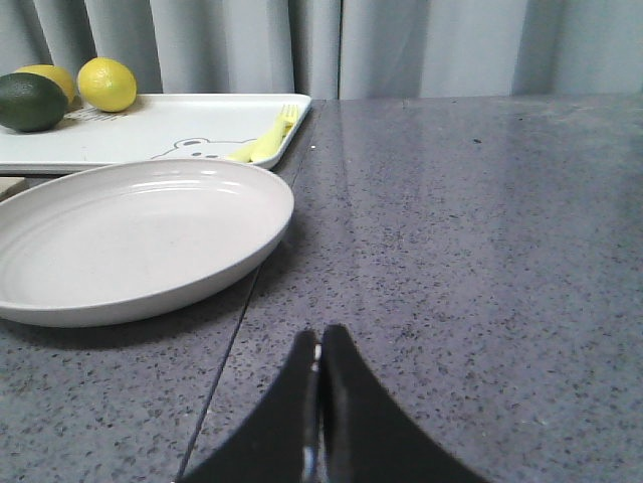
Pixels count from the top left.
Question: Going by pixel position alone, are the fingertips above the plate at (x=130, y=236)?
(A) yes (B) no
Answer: B

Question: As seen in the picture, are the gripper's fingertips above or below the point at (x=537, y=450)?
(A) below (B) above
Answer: B

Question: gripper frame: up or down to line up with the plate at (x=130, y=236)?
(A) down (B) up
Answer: A

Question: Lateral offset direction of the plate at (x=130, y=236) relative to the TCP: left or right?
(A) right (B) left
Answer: B

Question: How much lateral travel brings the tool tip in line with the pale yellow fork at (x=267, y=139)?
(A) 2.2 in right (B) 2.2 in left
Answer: B

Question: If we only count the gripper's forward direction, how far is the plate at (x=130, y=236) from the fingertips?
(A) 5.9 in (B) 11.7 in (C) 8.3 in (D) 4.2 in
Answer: C

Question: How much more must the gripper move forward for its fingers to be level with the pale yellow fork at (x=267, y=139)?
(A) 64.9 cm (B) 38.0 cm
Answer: B

